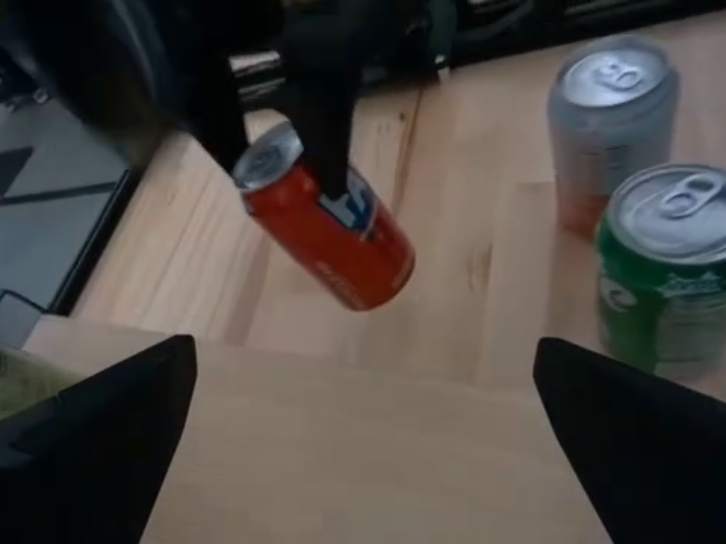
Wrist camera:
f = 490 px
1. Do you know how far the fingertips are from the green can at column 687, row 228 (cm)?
16.8
